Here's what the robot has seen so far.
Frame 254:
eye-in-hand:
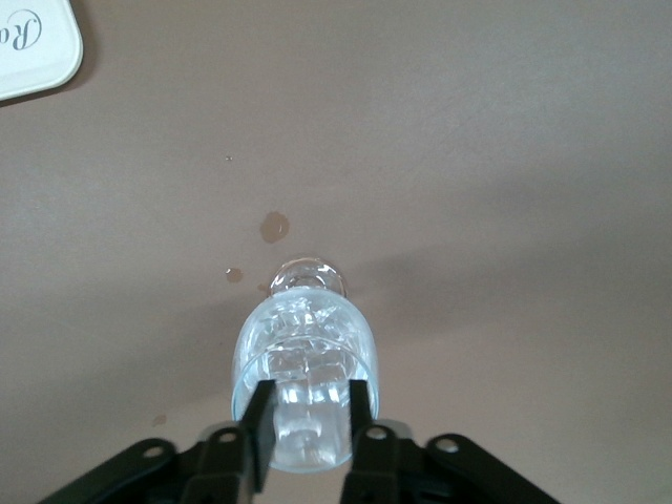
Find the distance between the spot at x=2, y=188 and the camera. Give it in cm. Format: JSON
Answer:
{"estimate_cm": 34.0}
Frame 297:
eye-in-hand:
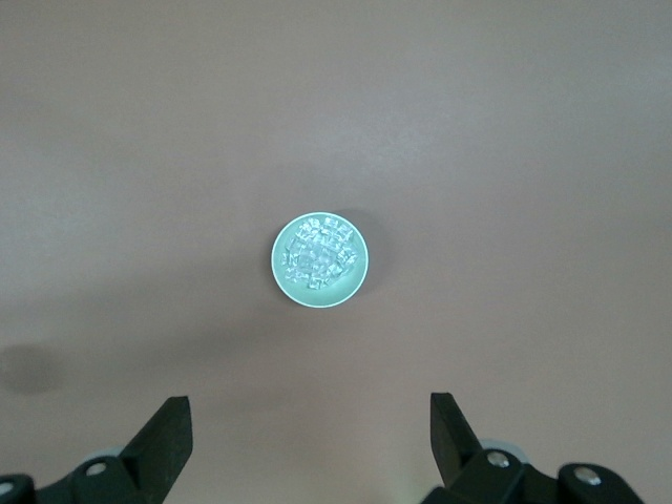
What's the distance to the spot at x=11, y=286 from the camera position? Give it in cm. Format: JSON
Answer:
{"estimate_cm": 60.7}
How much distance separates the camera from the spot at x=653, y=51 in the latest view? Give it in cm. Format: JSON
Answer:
{"estimate_cm": 59.3}
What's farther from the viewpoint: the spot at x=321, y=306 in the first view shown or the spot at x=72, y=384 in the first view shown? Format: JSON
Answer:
{"estimate": "spot at x=72, y=384 in the first view shown"}
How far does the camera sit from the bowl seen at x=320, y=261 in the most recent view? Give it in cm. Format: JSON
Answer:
{"estimate_cm": 58.9}
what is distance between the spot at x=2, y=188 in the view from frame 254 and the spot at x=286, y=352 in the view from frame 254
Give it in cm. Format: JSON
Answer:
{"estimate_cm": 32.3}
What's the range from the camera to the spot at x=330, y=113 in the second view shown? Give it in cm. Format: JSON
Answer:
{"estimate_cm": 58.9}
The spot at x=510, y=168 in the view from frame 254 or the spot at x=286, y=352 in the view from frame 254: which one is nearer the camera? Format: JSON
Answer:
{"estimate": "spot at x=286, y=352 in the view from frame 254"}
